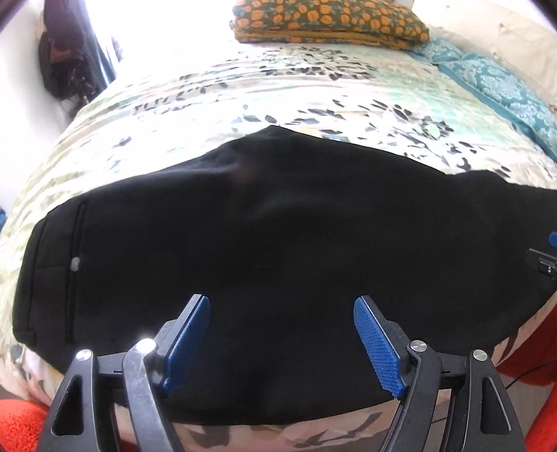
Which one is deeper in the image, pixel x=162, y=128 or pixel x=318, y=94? Pixel x=318, y=94
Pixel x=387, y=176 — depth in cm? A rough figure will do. 21 cm
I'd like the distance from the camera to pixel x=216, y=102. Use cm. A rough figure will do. 38 cm
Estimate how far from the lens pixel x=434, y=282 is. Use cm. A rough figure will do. 15 cm
